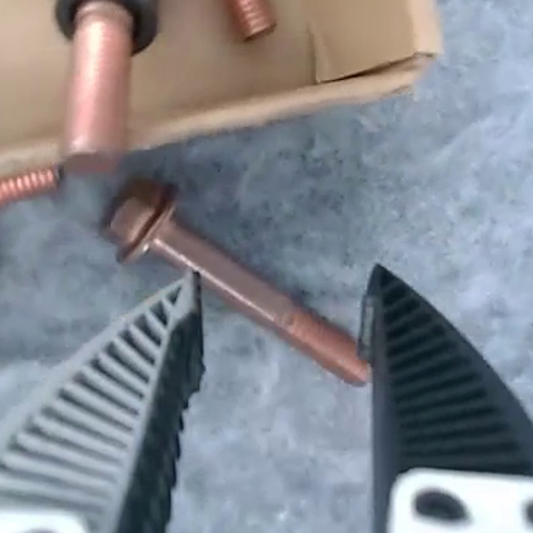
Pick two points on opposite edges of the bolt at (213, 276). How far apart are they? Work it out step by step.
True span ≈ 6.5 cm
Opposite edges: (118, 199), (328, 371)
Span in pixels = √((328 - 118)² + (371 - 199)²) = 271 px
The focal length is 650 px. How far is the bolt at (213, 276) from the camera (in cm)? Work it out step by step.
Depth = focal length × true span / span in pixels = 650 × 6.5 / 271 = 15.6 cm
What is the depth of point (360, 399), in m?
0.165
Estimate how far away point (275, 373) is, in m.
0.157
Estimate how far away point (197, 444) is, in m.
0.151
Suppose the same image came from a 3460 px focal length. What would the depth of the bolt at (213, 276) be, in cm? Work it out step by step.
Depth = focal length × true span / span in pixels = 3460 × 6.5 / 271 = 83.0 cm
